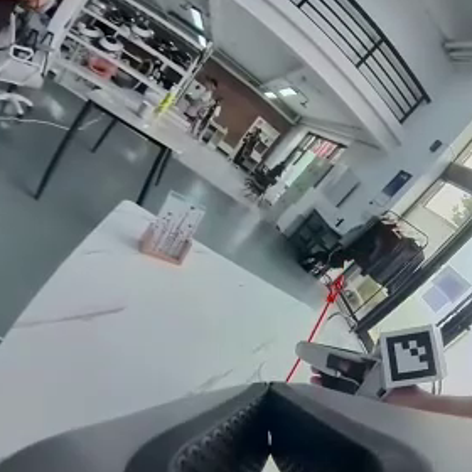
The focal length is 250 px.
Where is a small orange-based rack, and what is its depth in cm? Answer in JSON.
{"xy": [167, 230], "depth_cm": 53.1}
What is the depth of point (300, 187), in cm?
487.2
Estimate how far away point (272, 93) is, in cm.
513.7
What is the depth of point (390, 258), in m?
2.83
